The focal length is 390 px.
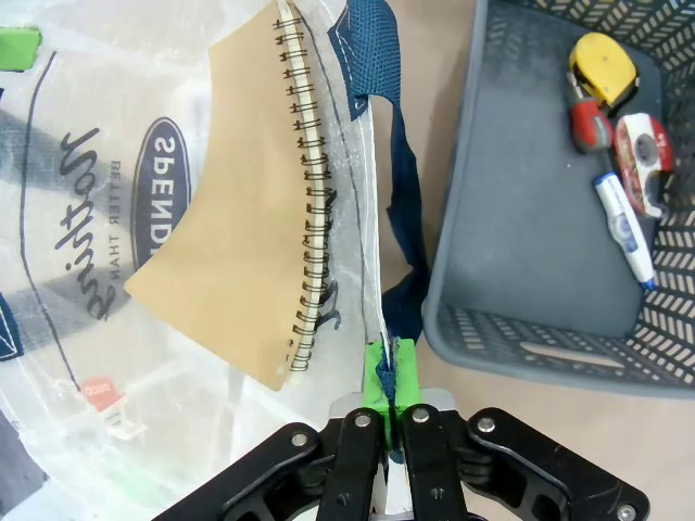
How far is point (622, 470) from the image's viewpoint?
35.0 cm

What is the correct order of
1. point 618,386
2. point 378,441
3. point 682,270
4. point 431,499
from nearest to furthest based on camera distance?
1. point 431,499
2. point 378,441
3. point 618,386
4. point 682,270

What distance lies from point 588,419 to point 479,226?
0.804 ft

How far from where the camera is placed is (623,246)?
0.306m

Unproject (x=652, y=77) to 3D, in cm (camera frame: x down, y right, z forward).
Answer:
(-21.2, 33.8, 30.4)

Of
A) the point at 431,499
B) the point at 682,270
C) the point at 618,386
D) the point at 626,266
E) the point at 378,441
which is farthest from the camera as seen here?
the point at 626,266

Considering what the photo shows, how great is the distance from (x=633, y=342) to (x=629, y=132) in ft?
0.662

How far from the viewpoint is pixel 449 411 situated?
0.348 ft

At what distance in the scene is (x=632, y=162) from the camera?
11.50 inches

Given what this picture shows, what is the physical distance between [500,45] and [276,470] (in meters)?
0.388

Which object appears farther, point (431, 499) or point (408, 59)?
point (408, 59)

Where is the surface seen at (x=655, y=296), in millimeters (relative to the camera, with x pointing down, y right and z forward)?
(27, 294, 295)

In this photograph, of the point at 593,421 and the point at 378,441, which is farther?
the point at 593,421

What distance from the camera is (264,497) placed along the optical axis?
0.274 feet

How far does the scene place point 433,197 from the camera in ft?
1.107

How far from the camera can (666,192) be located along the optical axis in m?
0.293

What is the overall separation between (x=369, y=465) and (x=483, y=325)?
0.758 ft

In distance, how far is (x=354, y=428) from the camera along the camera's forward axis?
0.320ft

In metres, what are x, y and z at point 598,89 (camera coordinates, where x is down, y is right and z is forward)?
(-0.166, 0.233, 0.286)

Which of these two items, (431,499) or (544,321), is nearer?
(431,499)

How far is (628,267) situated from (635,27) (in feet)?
0.823

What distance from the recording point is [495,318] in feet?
1.069

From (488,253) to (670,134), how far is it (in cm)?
24.6
